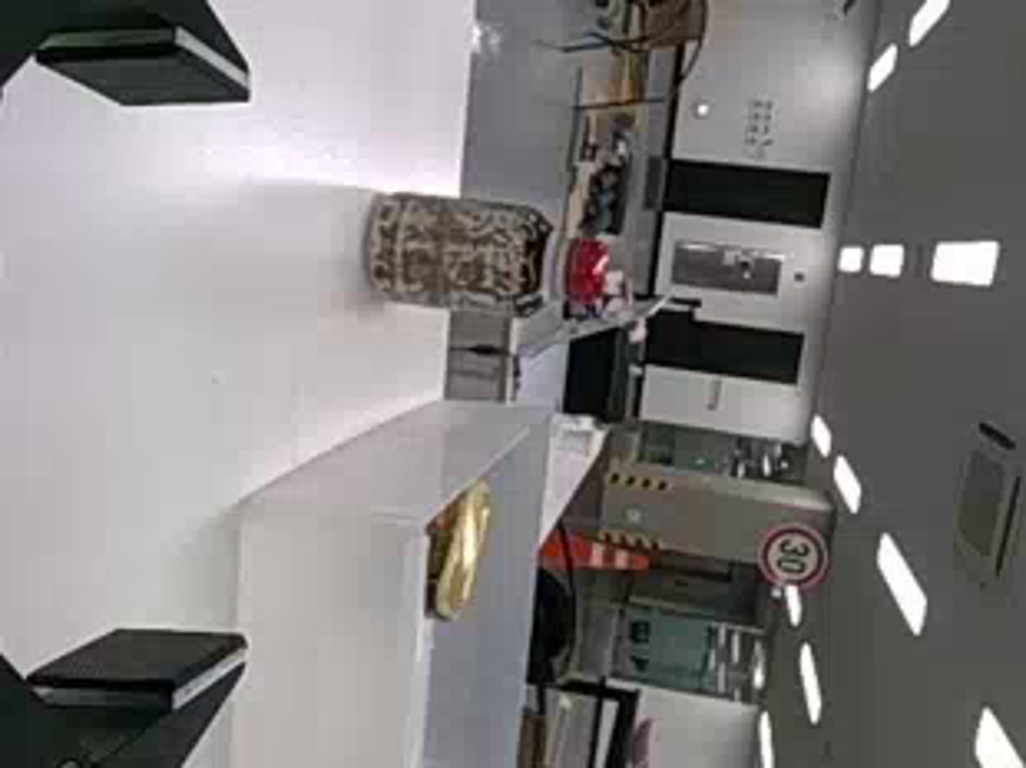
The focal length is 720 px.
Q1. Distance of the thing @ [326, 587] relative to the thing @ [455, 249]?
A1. about 185 millimetres

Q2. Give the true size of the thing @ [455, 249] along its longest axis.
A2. about 104 millimetres

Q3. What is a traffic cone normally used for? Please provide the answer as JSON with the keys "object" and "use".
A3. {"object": "traffic cone", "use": "marking hazards or directing traffic around an area"}

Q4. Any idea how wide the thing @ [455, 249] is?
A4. about 60 millimetres

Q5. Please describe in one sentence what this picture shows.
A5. A sideways view from a gripper shows a white tabletop with a brown-and-cream patterned object and a white open-topped container holding a shiny gold item, with a brightly lit indoor workspace in the background.

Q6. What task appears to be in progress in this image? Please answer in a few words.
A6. Picking up or sorting tabletop items

